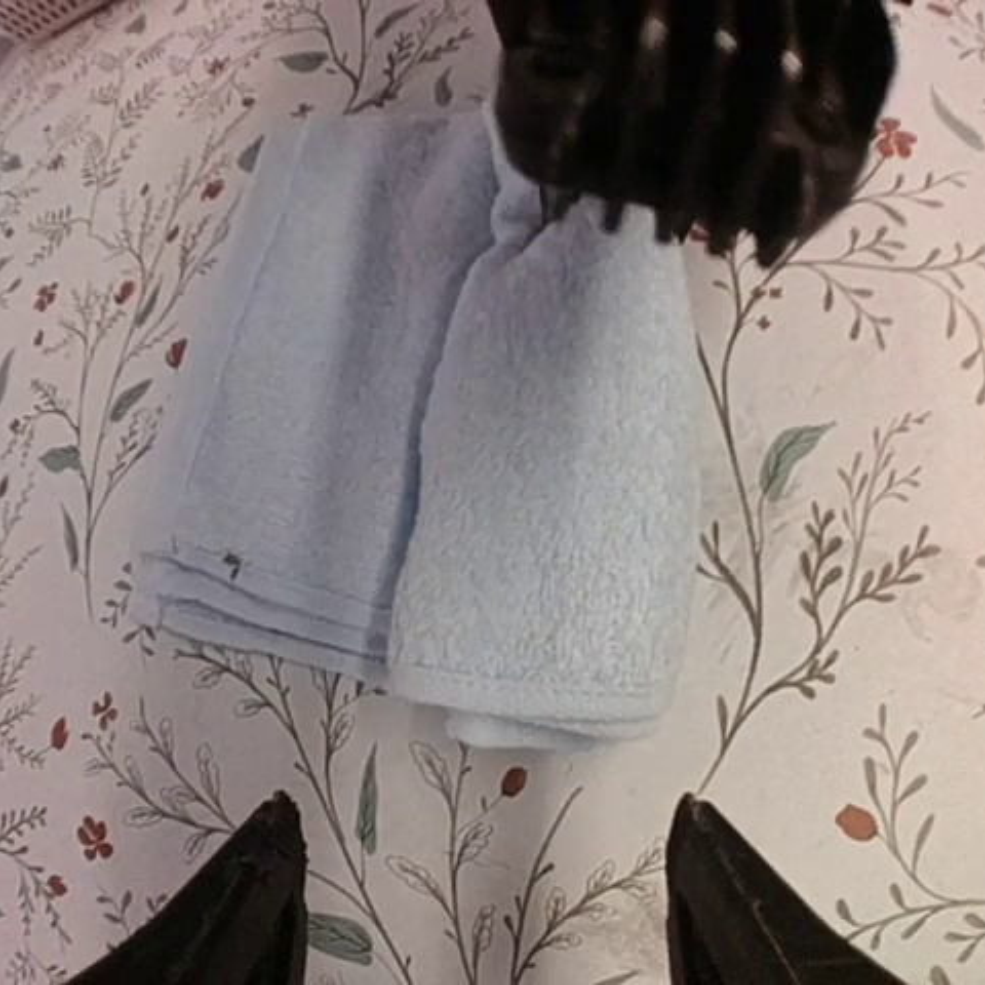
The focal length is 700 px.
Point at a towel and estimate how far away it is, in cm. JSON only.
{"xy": [479, 528], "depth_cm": 13.5}
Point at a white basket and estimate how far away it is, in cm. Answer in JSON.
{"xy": [23, 29], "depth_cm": 37.1}
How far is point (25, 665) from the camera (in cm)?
21.7
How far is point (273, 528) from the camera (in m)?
0.201
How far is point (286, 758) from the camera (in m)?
0.179
